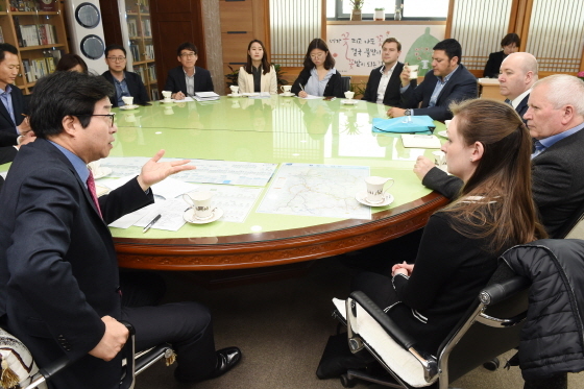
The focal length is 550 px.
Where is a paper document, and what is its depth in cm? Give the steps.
Location: (317, 191)
Opposite edges: (266, 193), (365, 189)
Size in pixels = sqrt((365 - 266)^2 + (193 - 189)^2) = 99 px
Actual size ≈ 44.3 cm
Depth = focal length * actual size / size in pixels = 550 * 44.3 / 99 = 246.1 cm
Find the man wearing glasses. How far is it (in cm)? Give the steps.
Location: (123, 78)
Opposite edges: (107, 46), (136, 103)
Size in pixels = sqrt((136 - 107)^2 + (103 - 46)^2) = 64 px
Actual size ≈ 54.6 cm
Depth = focal length * actual size / size in pixels = 550 * 54.6 / 64 = 469.2 cm
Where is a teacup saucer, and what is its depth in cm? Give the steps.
Location: (365, 202)
Opposite edges: (355, 197), (392, 201)
Size in pixels = sqrt((392 - 355)^2 + (201 - 197)^2) = 37 px
Actual size ≈ 16.1 cm
Depth = focal length * actual size / size in pixels = 550 * 16.1 / 37 = 239.3 cm
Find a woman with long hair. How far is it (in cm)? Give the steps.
Location: (464, 224)
Opposite edges: (414, 335), (516, 114)
Size in pixels = sqrt((516 - 414)^2 + (335 - 114)^2) = 243 px
Actual size ≈ 81.7 cm
Depth = focal length * actual size / size in pixels = 550 * 81.7 / 243 = 184.9 cm
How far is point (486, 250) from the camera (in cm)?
175.4
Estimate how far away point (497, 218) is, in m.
1.784
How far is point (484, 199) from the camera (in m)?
1.818
